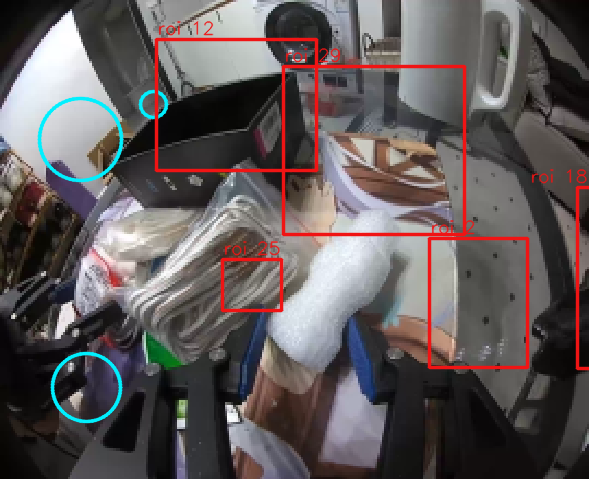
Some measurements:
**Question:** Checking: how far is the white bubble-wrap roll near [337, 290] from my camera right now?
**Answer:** approximately 0.107 m

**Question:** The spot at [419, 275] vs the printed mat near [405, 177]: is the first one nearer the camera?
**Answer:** yes

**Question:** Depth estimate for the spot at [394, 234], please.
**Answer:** approximately 0.124 m

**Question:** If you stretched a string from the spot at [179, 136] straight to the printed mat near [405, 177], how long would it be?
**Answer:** approximately 0.274 m

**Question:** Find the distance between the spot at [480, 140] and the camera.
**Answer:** approximately 0.832 m

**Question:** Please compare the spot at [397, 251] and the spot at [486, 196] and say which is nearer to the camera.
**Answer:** the spot at [397, 251]

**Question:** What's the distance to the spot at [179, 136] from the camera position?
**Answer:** approximately 0.234 m

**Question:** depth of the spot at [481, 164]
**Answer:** approximately 0.748 m

